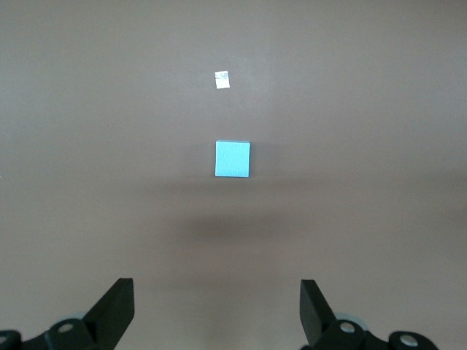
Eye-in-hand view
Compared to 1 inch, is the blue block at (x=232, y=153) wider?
yes
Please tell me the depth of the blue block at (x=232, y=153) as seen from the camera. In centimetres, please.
~50 centimetres
